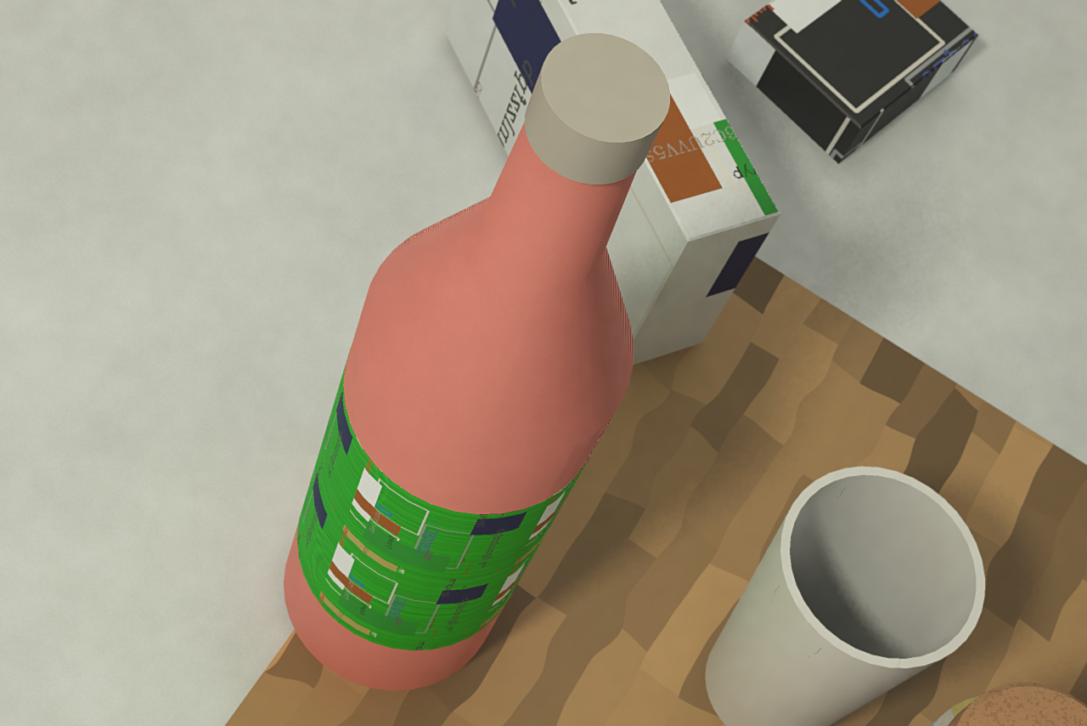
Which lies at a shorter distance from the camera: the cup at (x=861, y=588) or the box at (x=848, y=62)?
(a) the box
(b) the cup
b
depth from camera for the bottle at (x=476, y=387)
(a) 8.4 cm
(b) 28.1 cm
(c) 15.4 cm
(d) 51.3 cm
d
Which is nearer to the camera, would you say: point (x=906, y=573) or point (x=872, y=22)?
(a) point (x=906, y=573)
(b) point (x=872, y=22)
a
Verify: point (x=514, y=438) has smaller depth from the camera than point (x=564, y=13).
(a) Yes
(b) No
a
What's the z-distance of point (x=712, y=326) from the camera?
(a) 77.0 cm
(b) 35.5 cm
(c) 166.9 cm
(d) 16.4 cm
a
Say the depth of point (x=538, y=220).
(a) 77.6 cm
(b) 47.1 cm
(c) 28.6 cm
b
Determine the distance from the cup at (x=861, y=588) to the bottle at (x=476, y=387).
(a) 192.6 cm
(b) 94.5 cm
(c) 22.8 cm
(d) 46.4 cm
c
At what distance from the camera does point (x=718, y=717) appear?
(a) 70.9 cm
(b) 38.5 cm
a
